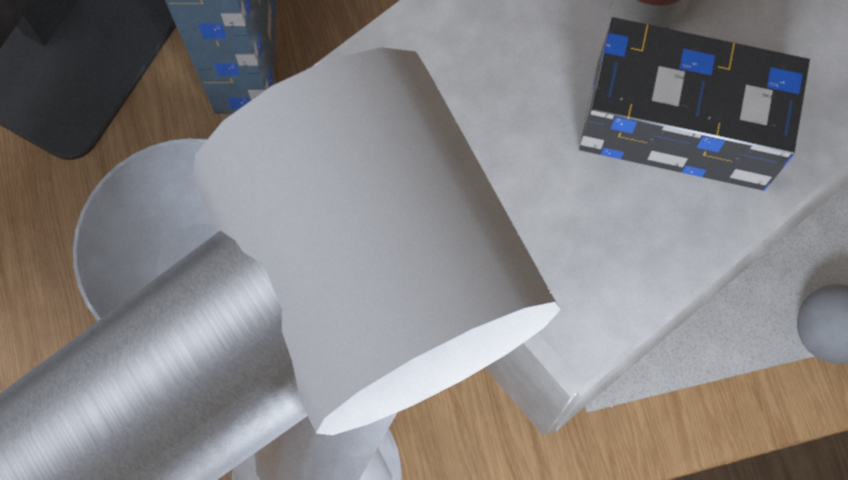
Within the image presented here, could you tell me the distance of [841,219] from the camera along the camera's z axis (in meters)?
1.124

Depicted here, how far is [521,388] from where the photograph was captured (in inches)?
39.60

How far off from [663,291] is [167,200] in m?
0.460

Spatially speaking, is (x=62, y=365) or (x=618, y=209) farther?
(x=618, y=209)

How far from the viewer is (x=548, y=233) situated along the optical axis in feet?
2.949

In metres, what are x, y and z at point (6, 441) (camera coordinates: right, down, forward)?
(-0.161, 0.077, 0.489)

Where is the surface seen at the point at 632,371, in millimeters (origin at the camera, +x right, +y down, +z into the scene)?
(178, 113, 1088)

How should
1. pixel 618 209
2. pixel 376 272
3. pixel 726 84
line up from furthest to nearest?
1. pixel 618 209
2. pixel 726 84
3. pixel 376 272

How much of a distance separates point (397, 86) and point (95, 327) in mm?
154

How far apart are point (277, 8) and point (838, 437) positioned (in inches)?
48.44

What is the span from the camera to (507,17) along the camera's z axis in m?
0.945

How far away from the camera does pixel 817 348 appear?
1049 millimetres

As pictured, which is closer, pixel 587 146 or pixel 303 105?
pixel 303 105

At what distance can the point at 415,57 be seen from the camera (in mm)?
497

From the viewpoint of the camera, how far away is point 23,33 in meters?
1.161

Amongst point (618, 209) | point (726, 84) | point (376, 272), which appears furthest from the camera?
point (618, 209)

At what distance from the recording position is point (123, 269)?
3.602ft

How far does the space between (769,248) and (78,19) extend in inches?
25.82

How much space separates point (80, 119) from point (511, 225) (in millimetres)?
752

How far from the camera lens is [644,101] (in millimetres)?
842

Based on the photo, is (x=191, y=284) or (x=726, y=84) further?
(x=726, y=84)

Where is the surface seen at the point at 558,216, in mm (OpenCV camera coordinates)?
(95, -17, 902)

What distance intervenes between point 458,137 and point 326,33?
713 millimetres
